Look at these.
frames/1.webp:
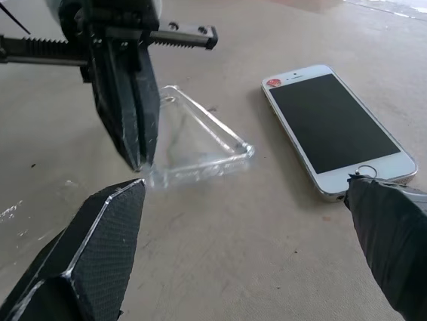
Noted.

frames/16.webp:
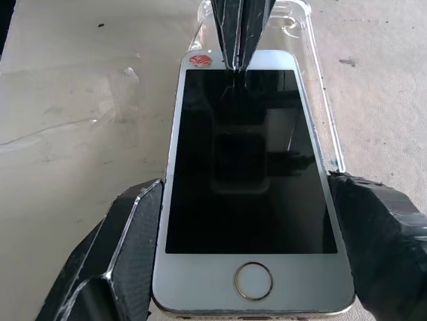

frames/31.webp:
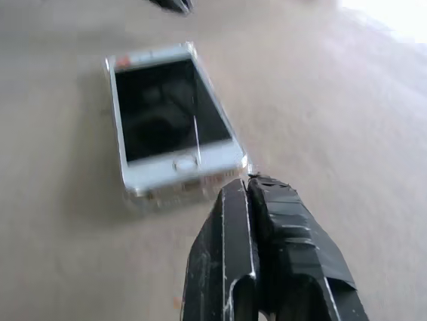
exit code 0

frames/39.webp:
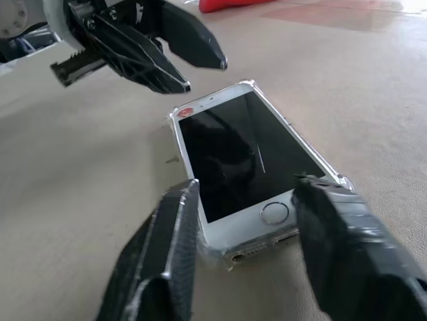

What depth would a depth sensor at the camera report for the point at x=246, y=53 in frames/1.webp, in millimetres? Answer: 275 mm
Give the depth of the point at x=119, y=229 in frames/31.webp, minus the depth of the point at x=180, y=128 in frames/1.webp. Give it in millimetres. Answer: -91 mm
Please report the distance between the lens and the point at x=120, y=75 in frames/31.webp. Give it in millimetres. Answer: 185 mm
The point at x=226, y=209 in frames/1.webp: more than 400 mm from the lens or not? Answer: no
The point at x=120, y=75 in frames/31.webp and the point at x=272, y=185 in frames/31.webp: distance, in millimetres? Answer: 140 mm
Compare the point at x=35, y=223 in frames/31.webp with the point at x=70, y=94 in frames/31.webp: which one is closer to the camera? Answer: the point at x=35, y=223 in frames/31.webp
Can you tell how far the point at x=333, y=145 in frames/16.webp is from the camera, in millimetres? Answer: 130 mm
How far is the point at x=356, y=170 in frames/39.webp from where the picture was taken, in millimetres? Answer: 122 mm
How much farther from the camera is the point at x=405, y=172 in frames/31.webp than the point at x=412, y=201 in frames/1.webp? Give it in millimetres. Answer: 72 mm
